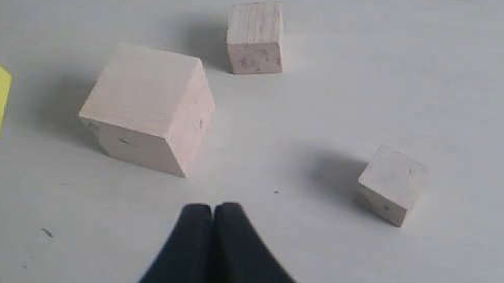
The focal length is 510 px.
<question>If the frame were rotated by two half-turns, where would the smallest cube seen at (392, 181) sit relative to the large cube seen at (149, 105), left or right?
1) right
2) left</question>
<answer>1)</answer>
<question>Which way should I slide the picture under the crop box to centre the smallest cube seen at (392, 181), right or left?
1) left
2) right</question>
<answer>1)</answer>
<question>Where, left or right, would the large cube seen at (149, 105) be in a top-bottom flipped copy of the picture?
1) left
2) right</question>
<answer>1)</answer>
